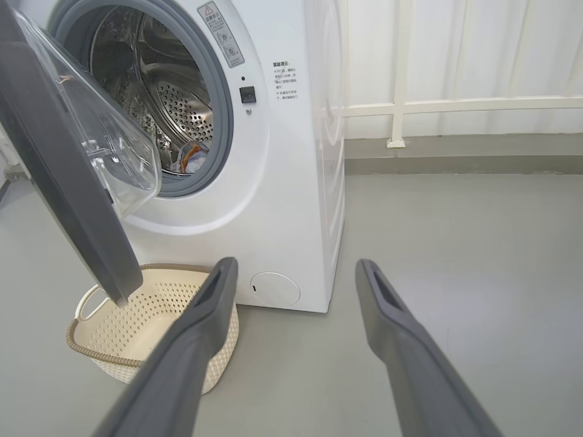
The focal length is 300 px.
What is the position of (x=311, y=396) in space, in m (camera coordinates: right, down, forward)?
(0.032, 0.289, 0.480)

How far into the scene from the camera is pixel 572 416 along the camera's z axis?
0.405 metres

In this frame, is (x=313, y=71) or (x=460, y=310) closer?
(x=313, y=71)

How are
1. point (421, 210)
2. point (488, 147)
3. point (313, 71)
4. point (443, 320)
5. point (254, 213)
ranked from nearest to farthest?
point (313, 71) → point (254, 213) → point (443, 320) → point (421, 210) → point (488, 147)

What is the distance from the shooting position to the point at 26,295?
79.2 centimetres

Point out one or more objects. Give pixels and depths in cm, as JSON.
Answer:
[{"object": "basket", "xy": [141, 327], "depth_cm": 64.2}, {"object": "white railing", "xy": [475, 104], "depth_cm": 105.5}]

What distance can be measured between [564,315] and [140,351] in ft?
2.732

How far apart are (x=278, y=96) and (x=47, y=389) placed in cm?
68.3

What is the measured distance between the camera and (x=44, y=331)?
26.58 inches

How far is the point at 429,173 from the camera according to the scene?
1150 millimetres

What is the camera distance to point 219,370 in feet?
1.653

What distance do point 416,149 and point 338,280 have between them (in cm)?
73.2

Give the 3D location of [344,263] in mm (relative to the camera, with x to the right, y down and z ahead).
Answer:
(133, 114, 751)

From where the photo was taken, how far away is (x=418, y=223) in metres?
0.878

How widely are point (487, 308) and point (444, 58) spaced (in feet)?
2.821

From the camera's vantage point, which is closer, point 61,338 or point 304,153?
point 304,153

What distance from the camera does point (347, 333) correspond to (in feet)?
1.893

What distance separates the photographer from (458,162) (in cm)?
110.6
